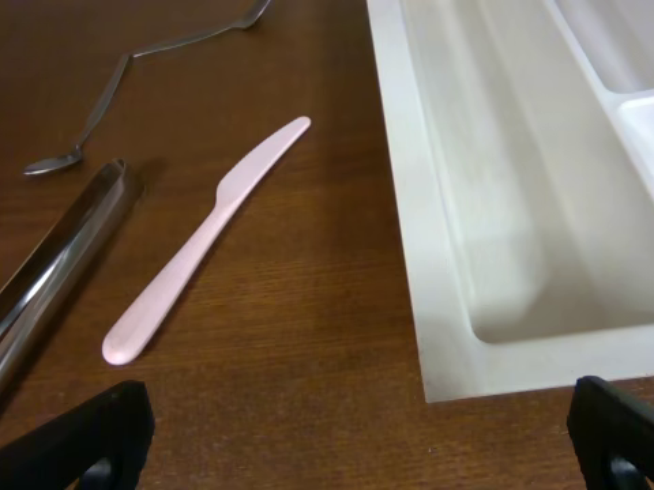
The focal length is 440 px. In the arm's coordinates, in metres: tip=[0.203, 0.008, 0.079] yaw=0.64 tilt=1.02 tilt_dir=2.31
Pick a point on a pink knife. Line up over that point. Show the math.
Pink knife: pixel (136, 325)
Spot straight below the gripper: (398, 457)
Gap right in the picture ~ -0.127 m
Gap up in the picture ~ 0.060 m
Picture right, in the arm's axes = (cos(yaw), sin(yaw)) = (cos(0.64), sin(0.64)) = (0.802, 0.597)
Picture up, in the arm's axes = (-sin(yaw), cos(yaw)) = (-0.597, 0.802)
Move = gap right * picture right + gap up * picture up = -0.127 * (0.802, 0.597) + 0.060 * (-0.597, 0.802) = (-0.138, -0.028) m
New position = tip + move = (0.203, 0.008) + (-0.138, -0.028) = (0.065, -0.020) m
Distance to move = sqrt((-0.138)**2 + (-0.028)**2) = 0.141 m
Lined up before the move (within 0.02 m)? 0.141 >= 0.02, so no
